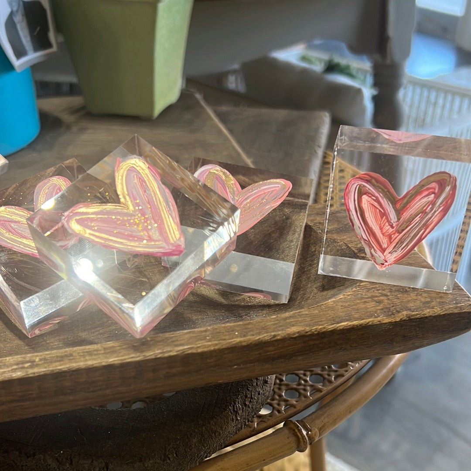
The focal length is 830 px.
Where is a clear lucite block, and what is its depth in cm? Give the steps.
Location: (140, 234)
Edges: (36, 244), (237, 221)
Size in the image = sqrt((237 - 36)**2 + (244 - 221)**2) = 202 px
True size ~ 13.1 cm
Distance from the camera = focal length * true size / size in the image = 830 * 13.1 / 202 = 53.8 cm
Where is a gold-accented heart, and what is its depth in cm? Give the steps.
Location: (132, 215)
Edges: (64, 215), (178, 215)
Size in the image = 178 - 64 = 114 px
True size ~ 7.4 cm
Distance from the camera = focal length * true size / size in the image = 830 * 7.4 / 114 = 53.9 cm
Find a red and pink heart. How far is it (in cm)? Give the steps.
Location: (396, 214)
Edges: (353, 228), (455, 194)
Size in the image = sqrt((455 - 353)**2 + (228 - 194)**2) = 108 px
True size ~ 7.4 cm
Distance from the camera = focal length * true size / size in the image = 830 * 7.4 / 108 = 56.9 cm
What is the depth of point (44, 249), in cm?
51.2
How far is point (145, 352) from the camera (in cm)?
50.1
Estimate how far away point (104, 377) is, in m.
0.50
